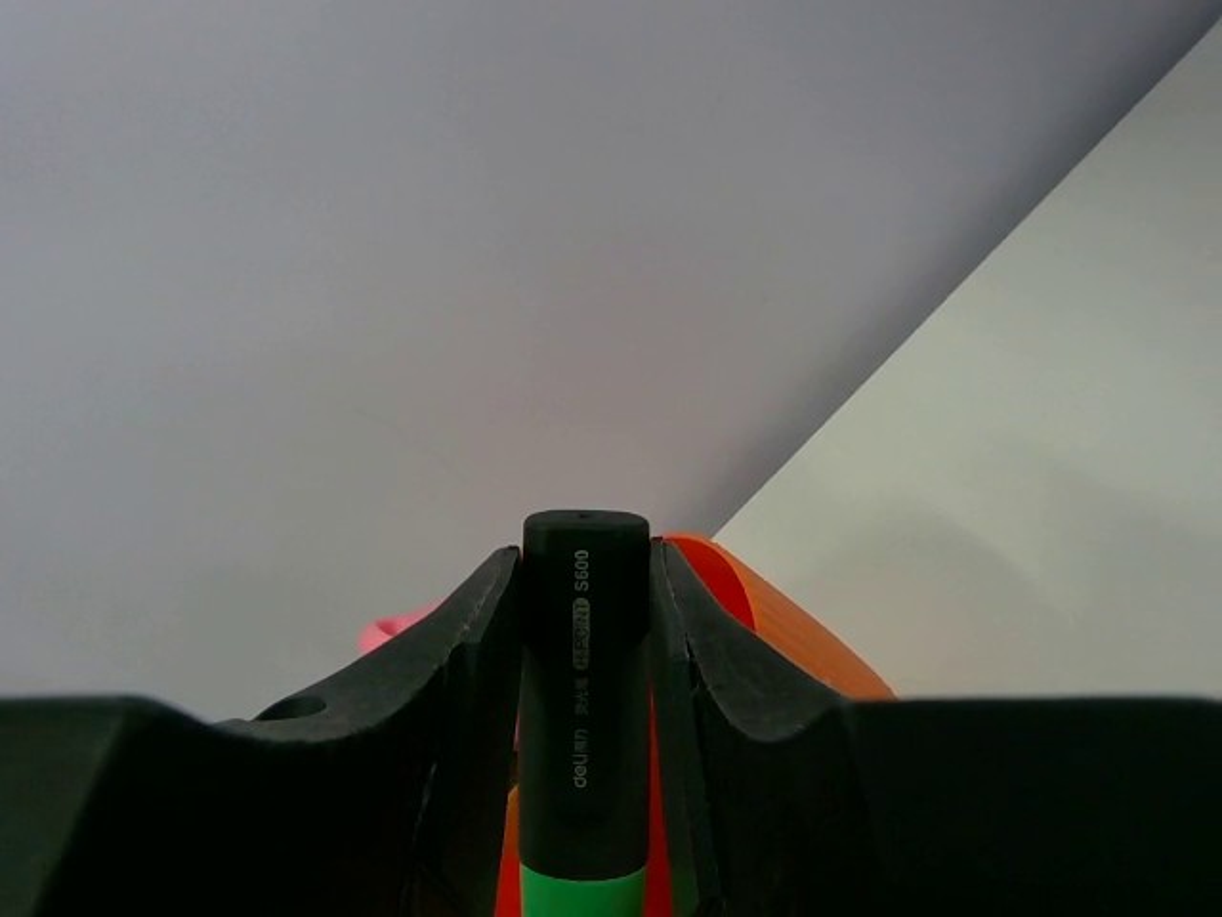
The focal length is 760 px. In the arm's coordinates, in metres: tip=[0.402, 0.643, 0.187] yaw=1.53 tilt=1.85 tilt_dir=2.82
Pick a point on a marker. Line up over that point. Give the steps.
Marker: pixel (583, 707)
Going straight down, the gripper lands at: (588, 561)
Offset right in the image ≈ -0.007 m
Offset up in the image ≈ -0.028 m
Image right, in the arm's axes = (cos(yaw), sin(yaw)) = (cos(1.53), sin(1.53)) = (0.041, 0.999)
Image up, in the arm's axes = (-sin(yaw), cos(yaw)) = (-0.999, 0.041)
Move = offset right · image right + offset up · image up = -0.007 · (0.041, 0.999) + (-0.028) · (-0.999, 0.041) = (0.028, -0.008) m
Target = tip + move = (0.402, 0.643) + (0.028, -0.008) = (0.430, 0.635) m
Distance to move = √(0.028² + (-0.008)²) = 0.029 m
Lined up already (within 0.02 m)? 0.029 ≥ 0.02, so no
